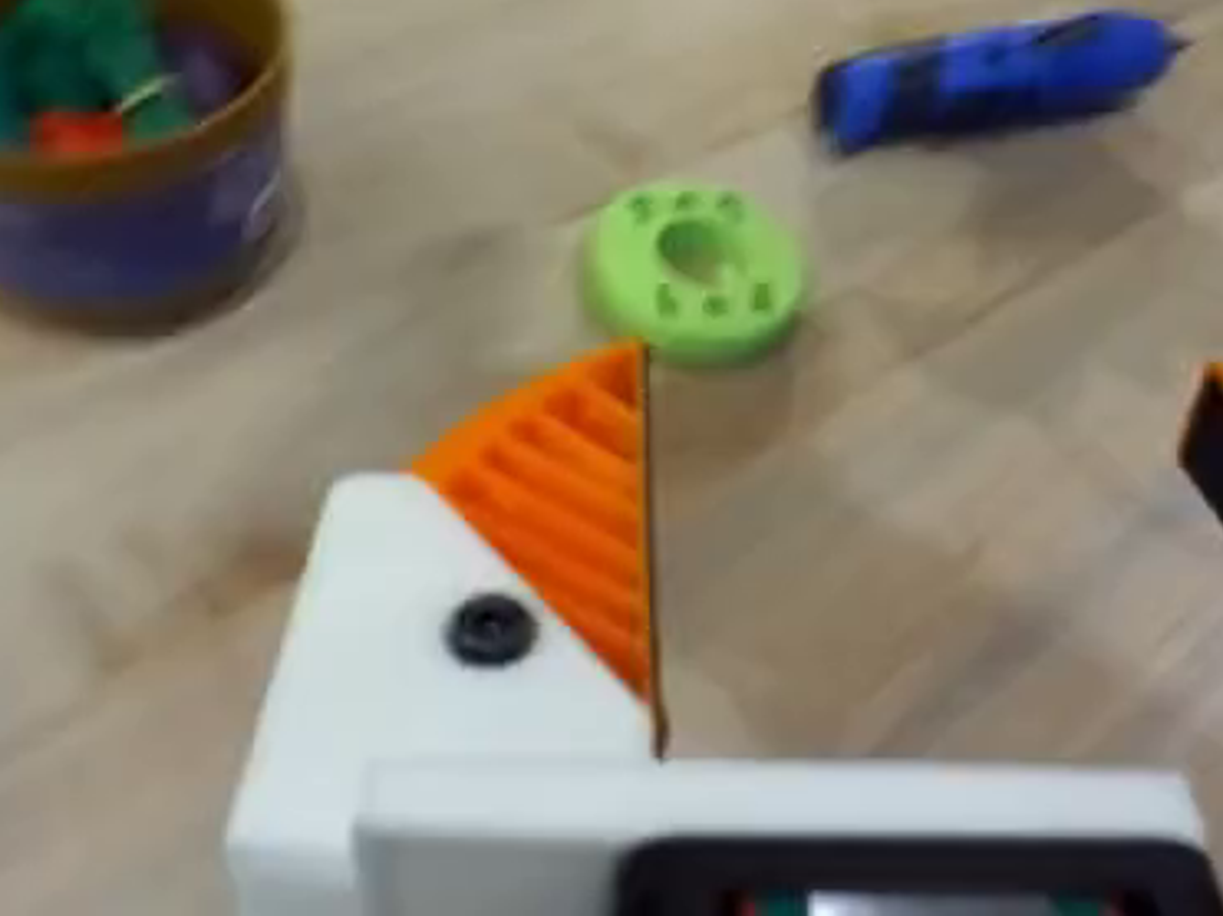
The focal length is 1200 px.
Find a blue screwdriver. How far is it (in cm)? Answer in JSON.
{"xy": [1003, 77], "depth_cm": 57.4}
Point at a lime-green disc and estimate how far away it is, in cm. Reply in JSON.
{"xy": [690, 255], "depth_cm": 50.2}
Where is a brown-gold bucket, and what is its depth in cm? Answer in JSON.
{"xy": [117, 238], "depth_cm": 38.7}
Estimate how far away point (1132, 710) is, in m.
0.41
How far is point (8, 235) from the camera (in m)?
0.38
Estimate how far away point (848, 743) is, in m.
0.38
